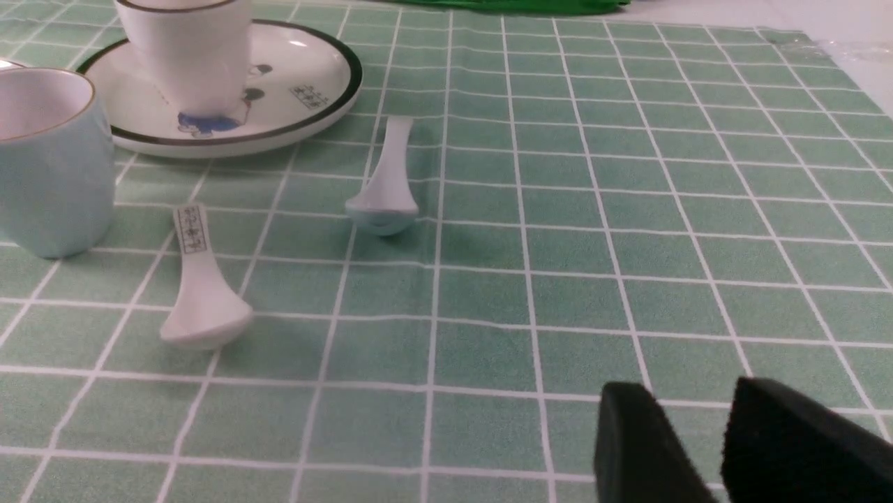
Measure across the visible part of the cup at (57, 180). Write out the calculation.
Physical span ≈ 9.5 cm
Edges: (57, 70), (57, 258)
Apparent span = 258 − 70 = 188 px
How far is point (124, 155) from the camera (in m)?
0.401
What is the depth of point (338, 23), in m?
0.570
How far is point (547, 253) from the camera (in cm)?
35.1
